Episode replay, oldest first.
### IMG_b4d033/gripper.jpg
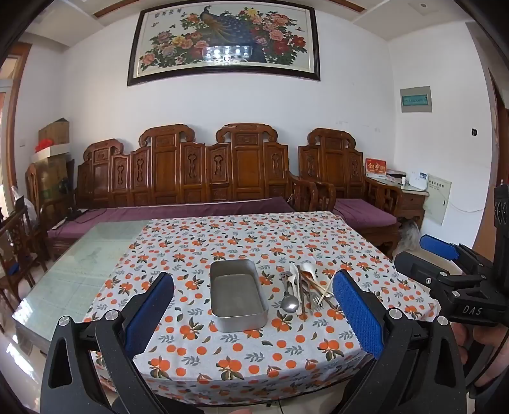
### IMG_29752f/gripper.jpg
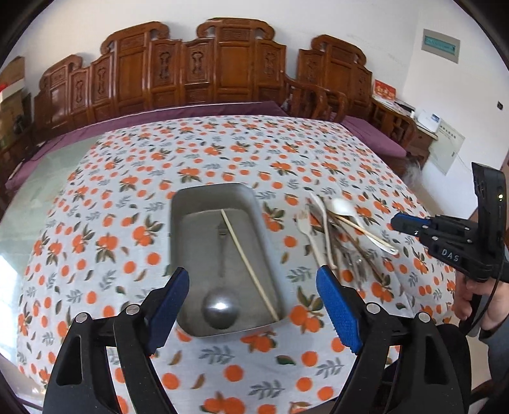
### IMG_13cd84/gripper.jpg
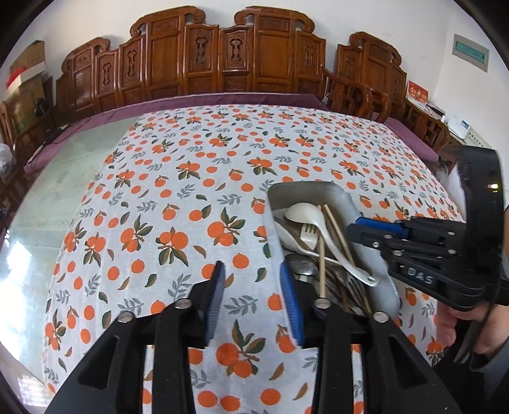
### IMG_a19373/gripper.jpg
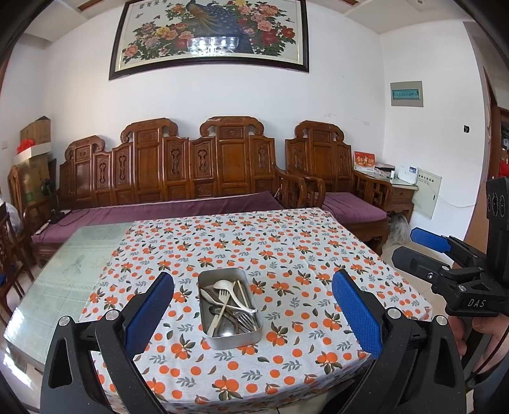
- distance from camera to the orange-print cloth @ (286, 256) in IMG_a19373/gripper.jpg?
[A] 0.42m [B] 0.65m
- B
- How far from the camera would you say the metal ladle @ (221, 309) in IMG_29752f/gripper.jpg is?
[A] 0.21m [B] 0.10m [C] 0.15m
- A
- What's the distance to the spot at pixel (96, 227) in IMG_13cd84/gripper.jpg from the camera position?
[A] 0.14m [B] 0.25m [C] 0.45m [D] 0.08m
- B
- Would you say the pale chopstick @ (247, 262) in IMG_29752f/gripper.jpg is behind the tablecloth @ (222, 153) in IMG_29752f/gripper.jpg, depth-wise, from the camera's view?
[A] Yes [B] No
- B
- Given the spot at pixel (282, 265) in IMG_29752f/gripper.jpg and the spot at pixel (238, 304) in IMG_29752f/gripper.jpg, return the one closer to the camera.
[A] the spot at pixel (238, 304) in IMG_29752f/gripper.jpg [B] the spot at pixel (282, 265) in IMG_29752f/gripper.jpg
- A
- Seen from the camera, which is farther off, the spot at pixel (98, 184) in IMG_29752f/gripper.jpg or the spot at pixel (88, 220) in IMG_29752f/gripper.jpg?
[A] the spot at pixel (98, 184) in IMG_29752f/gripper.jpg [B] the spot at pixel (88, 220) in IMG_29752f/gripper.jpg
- A
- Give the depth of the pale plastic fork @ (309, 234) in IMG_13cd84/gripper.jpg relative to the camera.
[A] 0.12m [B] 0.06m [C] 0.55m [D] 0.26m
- D
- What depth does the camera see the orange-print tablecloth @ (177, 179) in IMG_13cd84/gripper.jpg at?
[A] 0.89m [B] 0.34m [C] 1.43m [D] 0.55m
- B
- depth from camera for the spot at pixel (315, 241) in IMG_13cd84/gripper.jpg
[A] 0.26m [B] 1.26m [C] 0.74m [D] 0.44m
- A
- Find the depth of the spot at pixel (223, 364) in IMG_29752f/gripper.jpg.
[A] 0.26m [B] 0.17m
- B
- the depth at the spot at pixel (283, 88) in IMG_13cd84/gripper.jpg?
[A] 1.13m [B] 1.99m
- A
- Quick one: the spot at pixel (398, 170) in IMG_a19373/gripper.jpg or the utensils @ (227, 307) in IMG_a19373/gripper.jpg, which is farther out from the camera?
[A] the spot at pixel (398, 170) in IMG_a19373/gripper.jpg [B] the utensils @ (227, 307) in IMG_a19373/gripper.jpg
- A
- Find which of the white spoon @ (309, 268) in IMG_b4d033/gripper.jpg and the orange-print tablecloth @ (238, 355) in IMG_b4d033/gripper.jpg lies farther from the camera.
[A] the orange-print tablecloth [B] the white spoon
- B
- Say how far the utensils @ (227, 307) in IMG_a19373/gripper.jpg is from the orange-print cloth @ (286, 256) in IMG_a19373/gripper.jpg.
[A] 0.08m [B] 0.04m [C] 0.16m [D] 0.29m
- D
